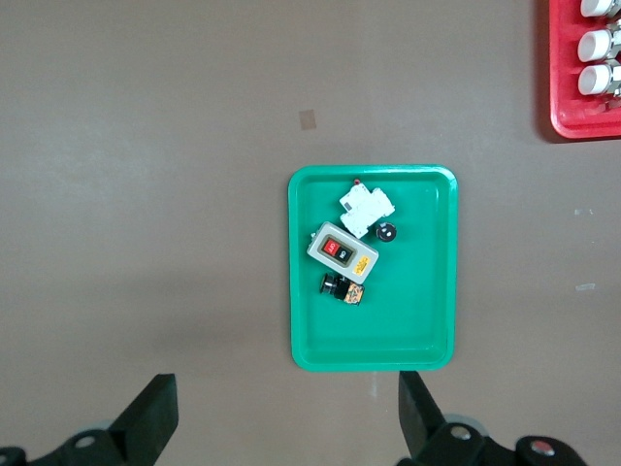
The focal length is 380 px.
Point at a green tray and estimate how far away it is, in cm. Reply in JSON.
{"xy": [400, 329], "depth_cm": 62.8}
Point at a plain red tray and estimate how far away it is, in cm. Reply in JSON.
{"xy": [578, 116], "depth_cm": 59.1}
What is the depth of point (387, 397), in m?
0.642
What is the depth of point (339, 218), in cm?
60.5
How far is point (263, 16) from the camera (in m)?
0.576
